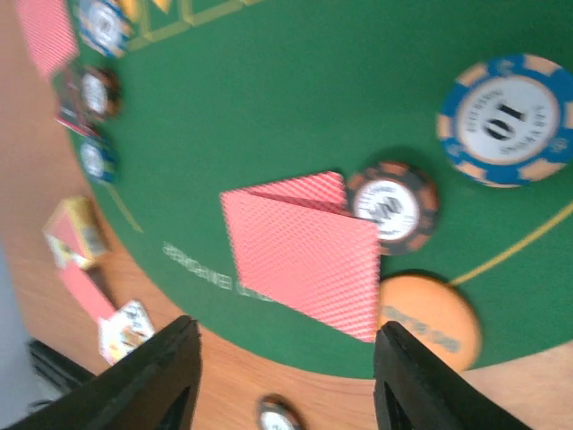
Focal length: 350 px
more distant: the spot at pixel (351, 374) or the dark chip at (392, 204) ... spot at pixel (351, 374)
closest between the blue chip at (506, 121) and the spot at pixel (250, 401) ... blue chip at (506, 121)
closer to viewer the spot at pixel (516, 301) vs the spot at pixel (101, 32) ... spot at pixel (516, 301)
the spot at pixel (377, 183) depth value (inches) ... 5.8
lens-to-spot at pixel (478, 233) distance (inches) ... 5.4
sensor-to-orange disc at (428, 322) distance (inches) ... 6.0
lens-to-spot at pixel (366, 293) distance (inches) ... 6.6
